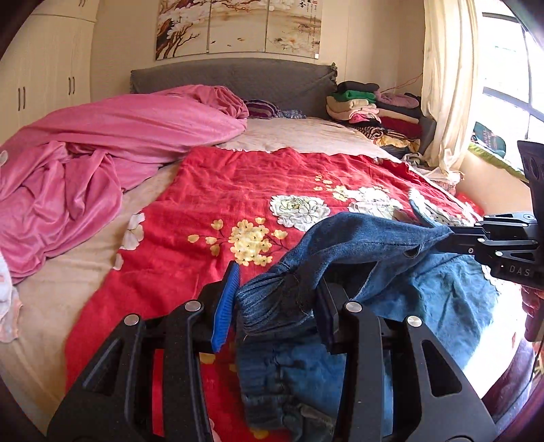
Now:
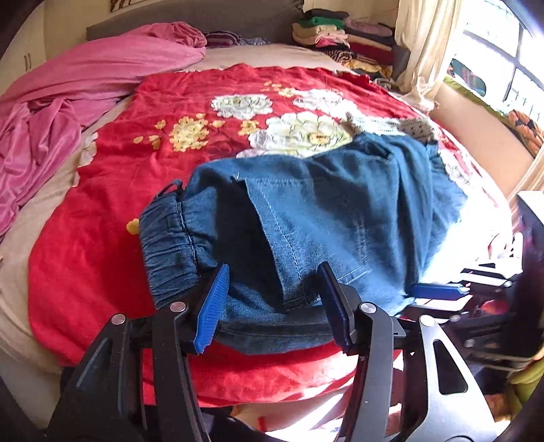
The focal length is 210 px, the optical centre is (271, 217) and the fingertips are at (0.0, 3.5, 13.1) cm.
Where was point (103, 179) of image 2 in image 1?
[155, 281]
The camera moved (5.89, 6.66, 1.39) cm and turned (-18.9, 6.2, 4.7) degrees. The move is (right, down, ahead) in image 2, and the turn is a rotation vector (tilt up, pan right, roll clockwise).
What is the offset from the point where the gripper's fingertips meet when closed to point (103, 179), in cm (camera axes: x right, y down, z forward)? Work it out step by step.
Match in image 1: (155, 281)
Lens distortion: too large to triangulate
Depth ~ 20.7 cm
Right of the camera ~ -22.1 cm
Down from the camera ~ -4.9 cm
From the fingertips = (right, down, depth) - fingertips = (-22.1, -4.9, 20.7) - (0.0, 3.5, 13.1) = (-22.1, -8.4, 7.6) cm
Would the fingertips close on that exact spot? no
